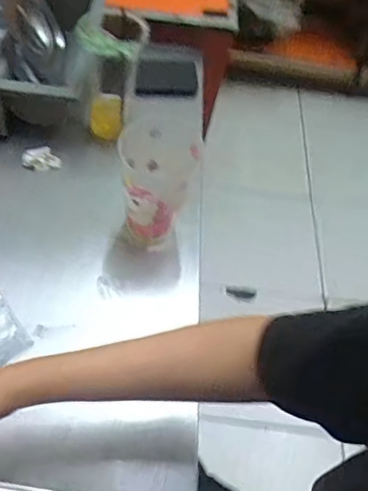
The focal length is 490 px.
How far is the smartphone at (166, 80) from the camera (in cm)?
84.0
